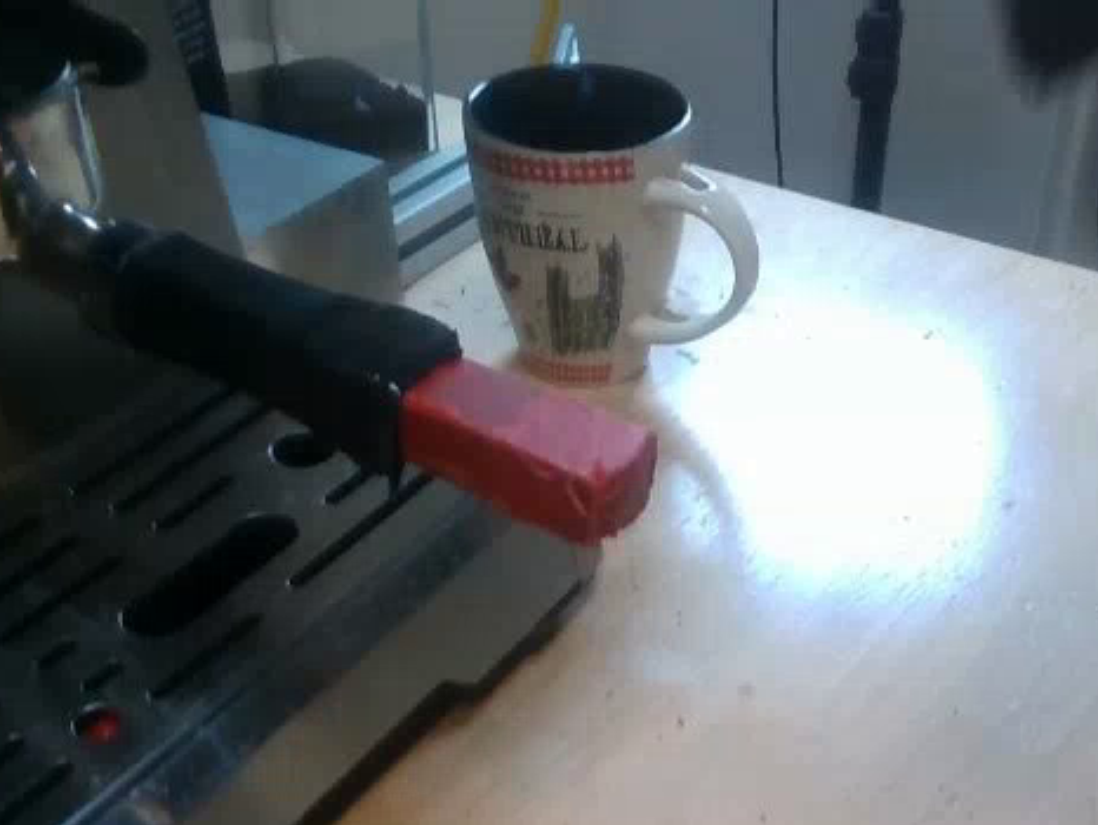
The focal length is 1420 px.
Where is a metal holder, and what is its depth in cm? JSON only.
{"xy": [1, 177], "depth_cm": 30.3}
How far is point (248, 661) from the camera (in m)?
0.357
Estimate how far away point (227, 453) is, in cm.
41.9
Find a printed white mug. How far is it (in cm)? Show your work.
Location: (587, 213)
Opposite edges: (562, 62), (651, 345)
Size in pixels = √((651 - 562)² + (345 - 62)²) = 297 px
Real size ≈ 10.8 cm
Distance = focal length × real size / size in pixels = 1420 × 10.8 / 297 = 51.6 cm
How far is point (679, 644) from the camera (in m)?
0.443
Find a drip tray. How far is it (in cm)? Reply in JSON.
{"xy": [163, 590], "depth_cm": 37.5}
